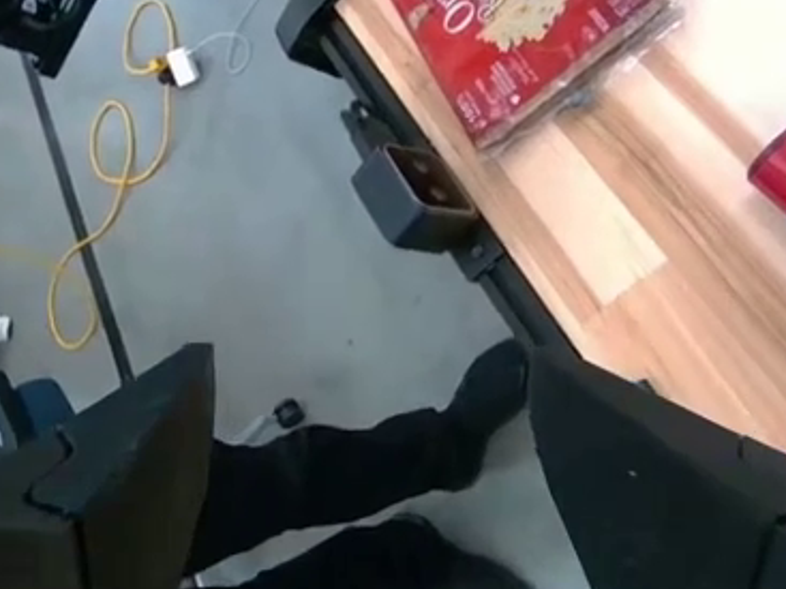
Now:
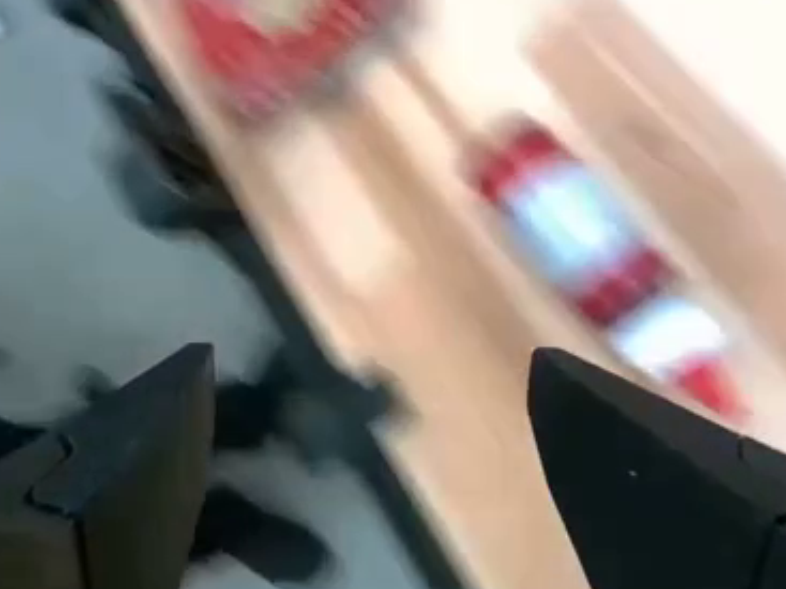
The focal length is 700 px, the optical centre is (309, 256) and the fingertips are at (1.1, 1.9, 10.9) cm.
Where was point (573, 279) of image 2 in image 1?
out of view
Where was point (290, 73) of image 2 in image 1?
[532, 86]
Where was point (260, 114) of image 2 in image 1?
[500, 131]
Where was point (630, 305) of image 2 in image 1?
out of view
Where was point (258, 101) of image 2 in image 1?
[497, 117]
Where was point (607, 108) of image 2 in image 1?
out of view
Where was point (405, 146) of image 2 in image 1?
[669, 151]
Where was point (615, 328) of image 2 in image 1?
out of view
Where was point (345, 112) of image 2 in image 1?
[598, 123]
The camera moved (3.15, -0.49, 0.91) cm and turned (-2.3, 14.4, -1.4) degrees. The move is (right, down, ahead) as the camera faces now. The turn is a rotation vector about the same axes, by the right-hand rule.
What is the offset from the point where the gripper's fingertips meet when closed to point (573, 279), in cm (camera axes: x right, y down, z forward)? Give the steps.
Match in image 1: out of view, so can't triangulate
Estimated depth: about 23.9 cm
Right of the camera = (x - centre x) * depth / focal length = (573 - 309) * 23.9 / 700 = 9.0 cm
Down from the camera = (y - centre y) * depth / focal length = (279 - 256) * 23.9 / 700 = 0.8 cm
Offset = (right, down, depth) - fingertips = (9.0, 0.8, 23.9) - (1.1, 1.9, 10.9) = (7.9, -1.1, 13.0) cm
Is that point where the fingertips would close? no
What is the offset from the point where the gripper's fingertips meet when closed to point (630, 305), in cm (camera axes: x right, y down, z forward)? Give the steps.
Match in image 1: out of view, so can't triangulate
Estimated depth: about 23.0 cm
Right of the camera = (x - centre x) * depth / focal length = (630 - 309) * 23.0 / 700 = 10.5 cm
Down from the camera = (y - centre y) * depth / focal length = (305 - 256) * 23.0 / 700 = 1.6 cm
Offset = (right, down, depth) - fingertips = (10.5, 1.6, 23.0) - (1.1, 1.9, 10.9) = (9.4, -0.3, 12.1) cm
Is that point where the fingertips would close? no
